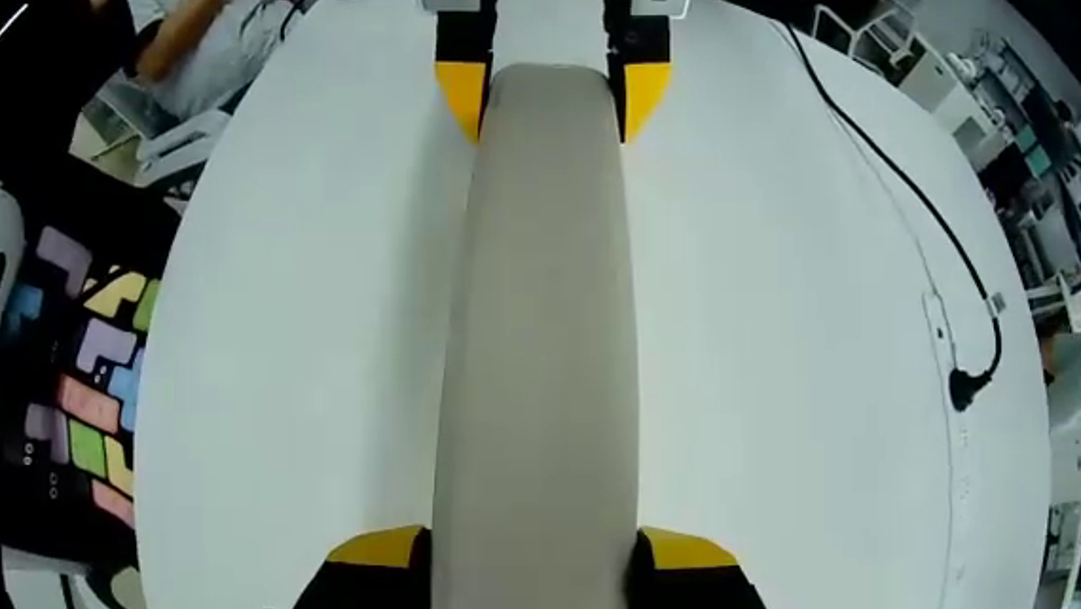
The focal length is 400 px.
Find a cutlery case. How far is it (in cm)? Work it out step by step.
Pixel: (535, 334)
Endpoints: (446, 365), (637, 379)
Size in the image = sqrt((637 - 446)**2 + (379 - 365)**2) = 192 px
Physical size ~ 5.2 cm
Depth = focal length * physical size / size in the image = 400 * 5.2 / 192 = 10.8 cm
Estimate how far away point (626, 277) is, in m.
0.12
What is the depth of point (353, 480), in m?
0.15
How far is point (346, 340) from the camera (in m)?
0.17
